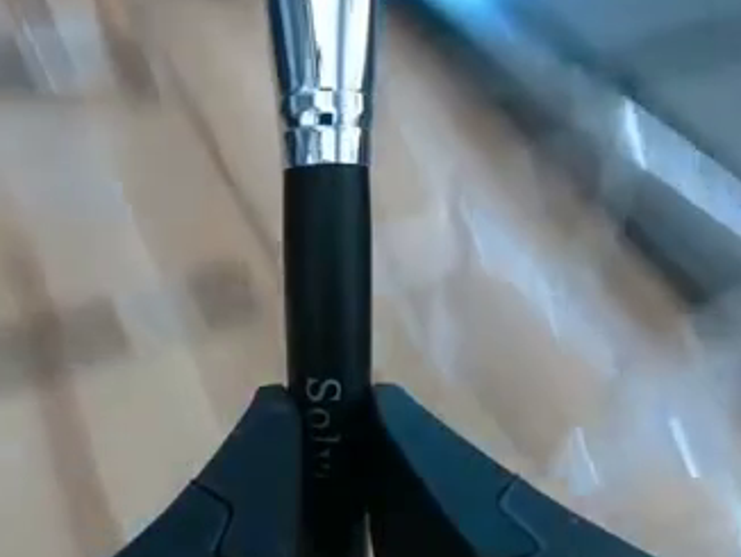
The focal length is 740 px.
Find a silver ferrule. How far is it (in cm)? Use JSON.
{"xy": [339, 21], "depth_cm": 9.4}
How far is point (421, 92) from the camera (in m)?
0.41
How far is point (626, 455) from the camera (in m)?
0.25
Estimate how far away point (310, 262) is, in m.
0.10
